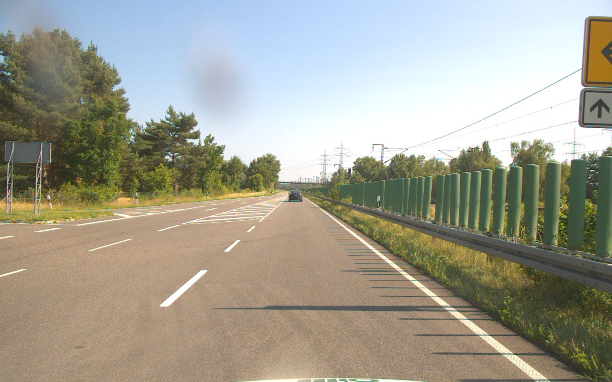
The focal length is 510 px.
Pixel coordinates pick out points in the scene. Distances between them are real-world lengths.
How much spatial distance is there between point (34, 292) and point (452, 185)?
29.8ft

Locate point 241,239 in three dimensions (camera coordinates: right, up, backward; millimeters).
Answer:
(-2156, -1510, -15892)

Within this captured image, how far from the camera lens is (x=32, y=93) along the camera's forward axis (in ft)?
135

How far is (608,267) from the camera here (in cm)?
571

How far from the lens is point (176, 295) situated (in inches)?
296

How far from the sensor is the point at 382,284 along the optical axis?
8499mm

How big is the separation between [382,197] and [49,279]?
51.6ft

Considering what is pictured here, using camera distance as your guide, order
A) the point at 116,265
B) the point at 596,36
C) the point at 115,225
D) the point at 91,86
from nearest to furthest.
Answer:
the point at 596,36, the point at 116,265, the point at 115,225, the point at 91,86

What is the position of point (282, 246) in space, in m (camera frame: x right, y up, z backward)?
(-0.78, -1.53, -14.01)

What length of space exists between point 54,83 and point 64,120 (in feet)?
13.9

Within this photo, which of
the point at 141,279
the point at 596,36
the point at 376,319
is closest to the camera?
the point at 376,319

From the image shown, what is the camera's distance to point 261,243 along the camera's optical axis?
49.1 ft

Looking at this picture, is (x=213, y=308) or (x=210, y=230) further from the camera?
(x=210, y=230)

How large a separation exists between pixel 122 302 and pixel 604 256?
6268mm

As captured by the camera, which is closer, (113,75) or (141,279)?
(141,279)

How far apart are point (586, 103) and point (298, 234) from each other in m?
12.0

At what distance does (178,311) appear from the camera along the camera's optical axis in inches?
257

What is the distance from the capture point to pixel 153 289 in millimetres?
7926

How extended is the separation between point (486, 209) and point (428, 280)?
239cm

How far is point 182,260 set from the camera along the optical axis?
11237mm

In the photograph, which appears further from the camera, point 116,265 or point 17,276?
point 116,265

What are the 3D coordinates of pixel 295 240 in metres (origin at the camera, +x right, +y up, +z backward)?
(-0.47, -1.53, -15.68)

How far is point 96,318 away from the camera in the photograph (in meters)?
6.24
